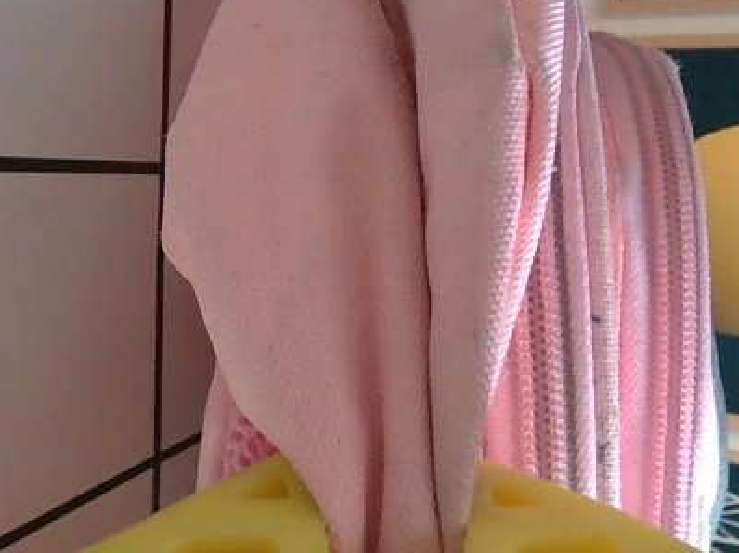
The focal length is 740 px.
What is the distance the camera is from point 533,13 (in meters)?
0.094

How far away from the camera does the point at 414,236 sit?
8.9cm

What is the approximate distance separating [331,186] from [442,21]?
2.6cm

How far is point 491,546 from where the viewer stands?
0.235 ft

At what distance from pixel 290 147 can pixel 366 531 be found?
0.045 m

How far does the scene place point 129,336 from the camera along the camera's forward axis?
9.27 inches

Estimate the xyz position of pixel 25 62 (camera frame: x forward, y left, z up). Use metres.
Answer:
(0.185, 0.089, 0.055)

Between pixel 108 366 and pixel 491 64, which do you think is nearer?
pixel 491 64

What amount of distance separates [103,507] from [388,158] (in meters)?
0.189

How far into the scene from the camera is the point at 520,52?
9.0 cm

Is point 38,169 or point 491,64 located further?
point 38,169

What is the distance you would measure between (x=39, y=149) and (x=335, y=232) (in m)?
0.138

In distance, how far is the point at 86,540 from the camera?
0.747 feet

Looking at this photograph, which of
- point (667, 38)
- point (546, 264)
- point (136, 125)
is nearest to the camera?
point (546, 264)

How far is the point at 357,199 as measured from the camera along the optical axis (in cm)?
8.8

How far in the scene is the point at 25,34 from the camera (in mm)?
183

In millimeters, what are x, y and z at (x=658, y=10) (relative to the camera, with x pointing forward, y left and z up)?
(612, -246, 227)

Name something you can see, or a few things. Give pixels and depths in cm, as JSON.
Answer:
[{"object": "pink bag fabric", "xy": [370, 208], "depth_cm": 8.8}]
